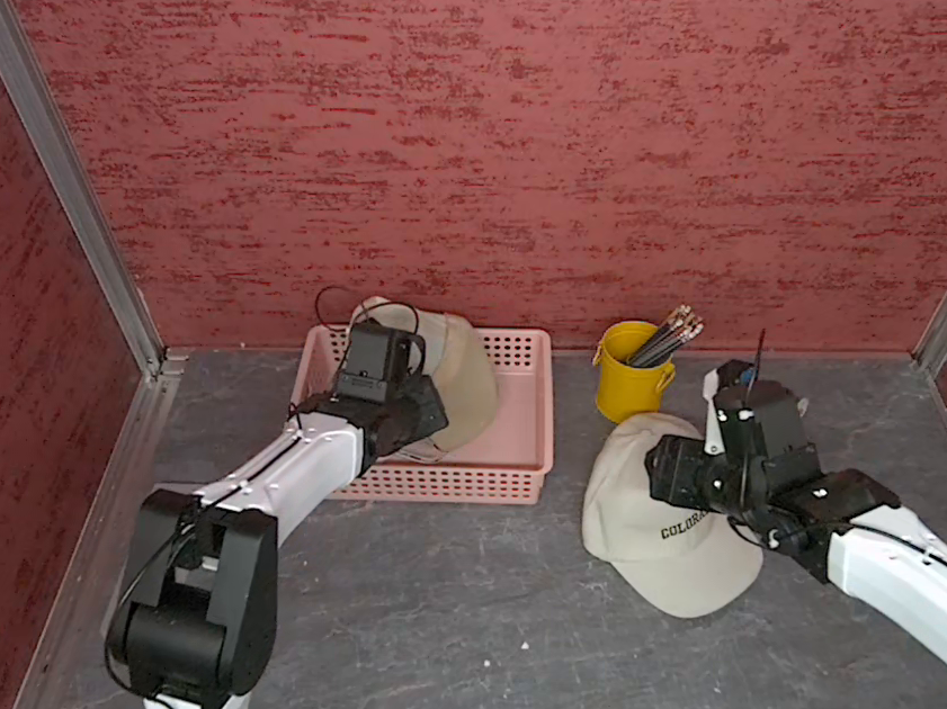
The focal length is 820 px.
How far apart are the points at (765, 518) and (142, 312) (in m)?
0.960
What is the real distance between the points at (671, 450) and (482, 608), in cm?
32.9
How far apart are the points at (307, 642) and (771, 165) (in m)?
0.810
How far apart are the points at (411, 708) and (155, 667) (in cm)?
40.0
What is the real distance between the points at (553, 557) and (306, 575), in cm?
30.3
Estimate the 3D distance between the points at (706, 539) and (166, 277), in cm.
83.1
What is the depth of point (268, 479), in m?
0.606
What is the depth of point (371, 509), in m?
1.059
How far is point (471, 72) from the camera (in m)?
0.925
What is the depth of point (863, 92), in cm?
94.7
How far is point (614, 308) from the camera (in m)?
1.209
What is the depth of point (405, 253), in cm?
113.0
